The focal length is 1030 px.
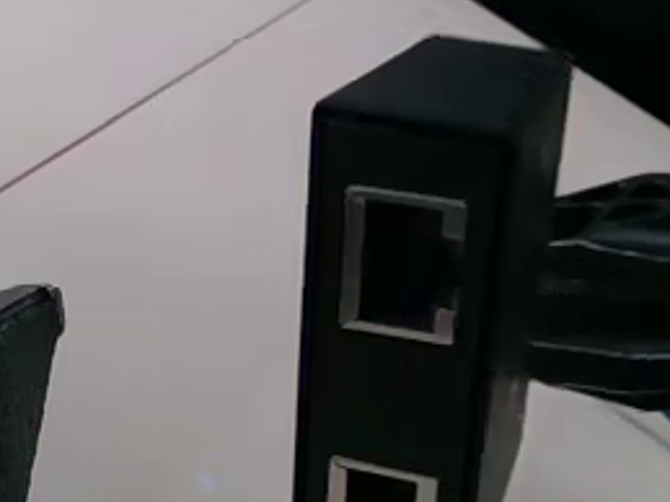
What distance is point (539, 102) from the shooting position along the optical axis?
0.107m

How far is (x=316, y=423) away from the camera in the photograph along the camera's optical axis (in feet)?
0.358

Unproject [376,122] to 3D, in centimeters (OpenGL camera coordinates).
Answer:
(0.4, 1.2, -9.7)

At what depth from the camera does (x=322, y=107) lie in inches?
3.88

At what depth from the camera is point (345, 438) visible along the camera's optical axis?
10.9 centimetres

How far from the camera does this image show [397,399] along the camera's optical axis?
10.6 cm

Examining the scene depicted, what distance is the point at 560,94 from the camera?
11.9 cm

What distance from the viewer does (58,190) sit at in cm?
30.0

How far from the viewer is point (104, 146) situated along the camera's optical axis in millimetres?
329

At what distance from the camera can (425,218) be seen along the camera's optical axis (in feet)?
0.327
